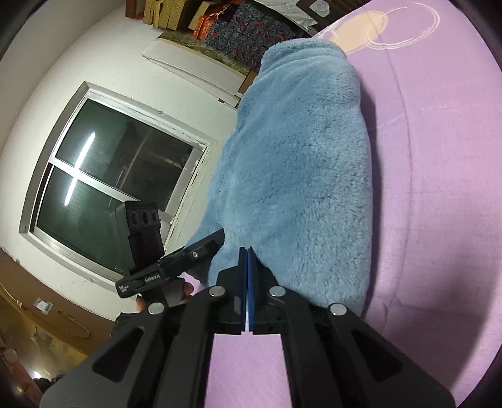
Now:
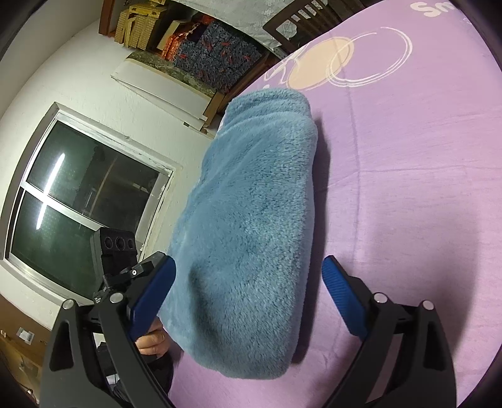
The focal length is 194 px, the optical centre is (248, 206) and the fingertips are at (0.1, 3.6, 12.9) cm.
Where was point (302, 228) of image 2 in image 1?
[366, 148]
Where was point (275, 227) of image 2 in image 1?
[342, 144]
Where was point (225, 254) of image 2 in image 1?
[292, 174]
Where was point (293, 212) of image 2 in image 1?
[355, 131]
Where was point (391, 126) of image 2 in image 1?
[429, 76]
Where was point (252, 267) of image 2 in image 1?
[325, 182]
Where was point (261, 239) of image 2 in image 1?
[330, 154]
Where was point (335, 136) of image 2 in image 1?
[378, 87]
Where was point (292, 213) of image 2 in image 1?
[355, 132]
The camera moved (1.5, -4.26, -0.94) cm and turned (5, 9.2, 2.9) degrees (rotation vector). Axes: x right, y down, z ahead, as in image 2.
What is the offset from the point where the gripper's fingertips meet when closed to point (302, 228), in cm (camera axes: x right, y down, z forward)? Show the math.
Match in image 1: (366, 148)
Lens distortion: too large to triangulate
Estimated depth ~ 11.5 cm
Right of the camera = (x - centre x) * depth / focal length = (302 - 248) * 11.5 / 194 = 3.2 cm
Down from the camera = (y - centre y) * depth / focal length = (228 - 206) * 11.5 / 194 = 1.3 cm
From the fingertips = (right, down, depth) - fingertips = (3.2, 1.3, 11.5) - (0.1, 3.6, 12.9) = (3.1, -2.3, -1.4) cm
Between the fingers? no
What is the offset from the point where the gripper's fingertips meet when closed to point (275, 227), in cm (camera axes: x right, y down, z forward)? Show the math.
Match in image 1: (342, 144)
Lens distortion: too large to triangulate
Estimated depth ~ 11.8 cm
Right of the camera = (x - centre x) * depth / focal length = (275 - 248) * 11.8 / 194 = 1.6 cm
Down from the camera = (y - centre y) * depth / focal length = (227 - 206) * 11.8 / 194 = 1.3 cm
From the fingertips = (right, down, depth) - fingertips = (1.6, 1.3, 11.8) - (0.1, 3.6, 12.9) = (1.5, -2.3, -1.1) cm
Between the fingers? no
